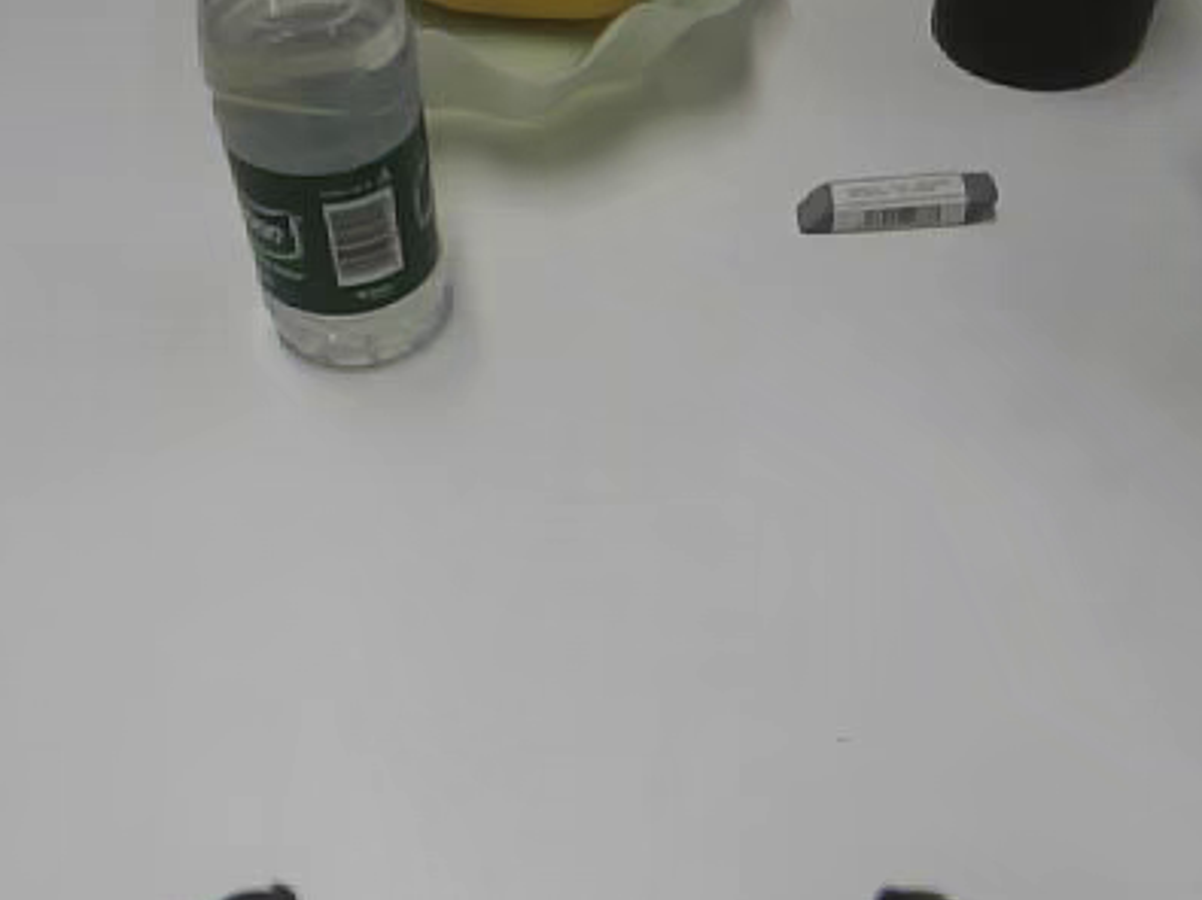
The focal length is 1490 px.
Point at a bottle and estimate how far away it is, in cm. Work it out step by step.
Position in the image: (336, 147)
Edge pixels: (225, 152), (424, 126)
Apparent span = √((424 − 225)² + (152 − 126)²) = 201 px
Physical span ≈ 5.7 cm
Depth = focal length × physical span ÷ apparent span = 1490 × 5.7 ÷ 201 = 42.3 cm
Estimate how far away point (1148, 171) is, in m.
0.521
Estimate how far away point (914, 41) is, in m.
0.572
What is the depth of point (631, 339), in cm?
48.5
